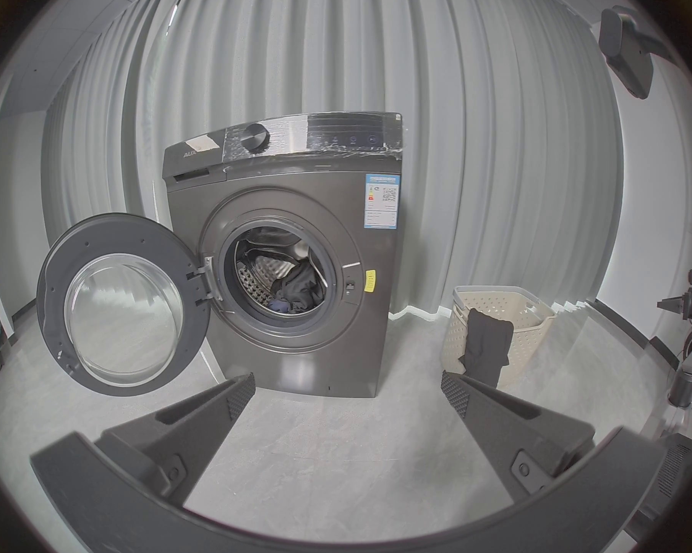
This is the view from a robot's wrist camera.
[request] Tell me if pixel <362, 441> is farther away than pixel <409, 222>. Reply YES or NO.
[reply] NO
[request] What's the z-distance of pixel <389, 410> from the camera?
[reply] 60.8 cm
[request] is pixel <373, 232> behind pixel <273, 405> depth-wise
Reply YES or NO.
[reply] NO
